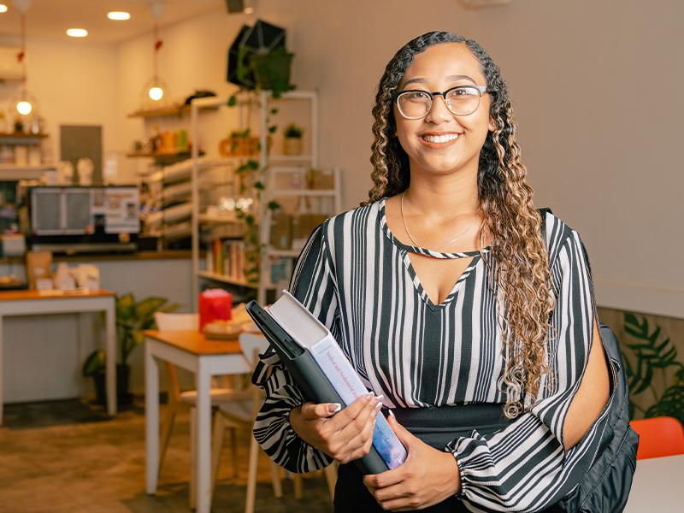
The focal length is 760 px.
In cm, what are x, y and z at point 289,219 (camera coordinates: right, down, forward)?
(-38, -27, 543)

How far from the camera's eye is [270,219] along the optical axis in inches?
217

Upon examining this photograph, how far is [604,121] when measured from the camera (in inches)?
126

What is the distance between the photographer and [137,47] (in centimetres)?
894

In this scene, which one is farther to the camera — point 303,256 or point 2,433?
point 2,433

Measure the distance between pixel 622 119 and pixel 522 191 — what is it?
2048 millimetres

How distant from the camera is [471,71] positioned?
1240 millimetres

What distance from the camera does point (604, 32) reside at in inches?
125

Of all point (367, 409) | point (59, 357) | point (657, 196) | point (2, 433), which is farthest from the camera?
point (59, 357)

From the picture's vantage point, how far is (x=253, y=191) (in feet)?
19.2

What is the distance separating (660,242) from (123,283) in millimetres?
4471

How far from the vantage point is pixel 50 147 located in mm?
9109

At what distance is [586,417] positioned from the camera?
46.9 inches

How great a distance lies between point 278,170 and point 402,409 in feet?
14.3

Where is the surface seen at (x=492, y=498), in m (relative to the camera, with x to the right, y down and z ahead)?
(0.23, 0.37, 1.17)

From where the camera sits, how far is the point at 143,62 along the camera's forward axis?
8773mm

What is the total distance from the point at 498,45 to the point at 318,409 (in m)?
3.08

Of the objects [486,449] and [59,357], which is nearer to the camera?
[486,449]

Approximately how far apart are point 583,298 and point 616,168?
6.97ft

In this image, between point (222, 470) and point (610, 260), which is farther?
point (222, 470)

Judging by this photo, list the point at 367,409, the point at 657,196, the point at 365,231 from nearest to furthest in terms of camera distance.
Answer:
the point at 367,409, the point at 365,231, the point at 657,196

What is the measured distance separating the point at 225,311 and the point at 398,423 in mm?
2999

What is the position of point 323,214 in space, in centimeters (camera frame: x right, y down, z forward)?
(-13, -31, 548)
